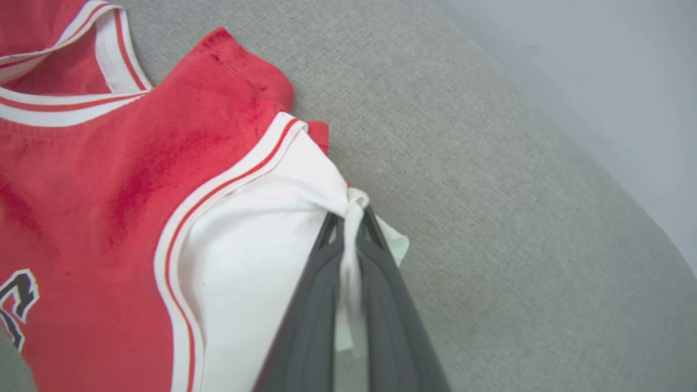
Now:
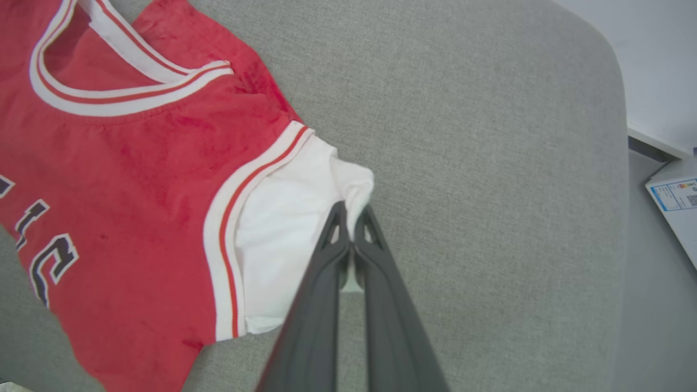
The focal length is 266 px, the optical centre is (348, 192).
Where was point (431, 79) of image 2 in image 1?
[509, 352]
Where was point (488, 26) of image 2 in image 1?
[595, 290]
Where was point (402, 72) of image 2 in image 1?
[482, 336]
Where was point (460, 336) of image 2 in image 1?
out of view
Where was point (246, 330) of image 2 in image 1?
out of view
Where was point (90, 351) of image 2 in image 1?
out of view
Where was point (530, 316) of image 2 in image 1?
out of view
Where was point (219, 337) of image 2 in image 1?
out of view
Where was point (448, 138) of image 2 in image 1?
out of view
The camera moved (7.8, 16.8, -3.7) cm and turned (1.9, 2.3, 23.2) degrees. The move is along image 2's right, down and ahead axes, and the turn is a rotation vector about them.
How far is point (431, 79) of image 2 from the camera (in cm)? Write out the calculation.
Same point in image 1: (509, 352)
Lens distortion: small
With the camera's turn undone = (509, 352) rotated by (-1.9, -2.3, -23.2) degrees = (548, 285)
Parallax in y = 285 − 79 = 206 px
Pixels from centre = 285 − 192 = 93 px
Depth = (focal length × move down − pixels from centre × move ahead) / parallax = (266 × 16.8 − 93 × (-3.7)) / 206 = (4468.8 − (-344.1)) / 206 = 4812.9 / 206 = 23.4 cm
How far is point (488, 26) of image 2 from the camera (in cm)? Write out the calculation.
Same point in image 1: (595, 290)
Lens distortion: too large to triangulate
Estimated depth ≈ 25.9 cm
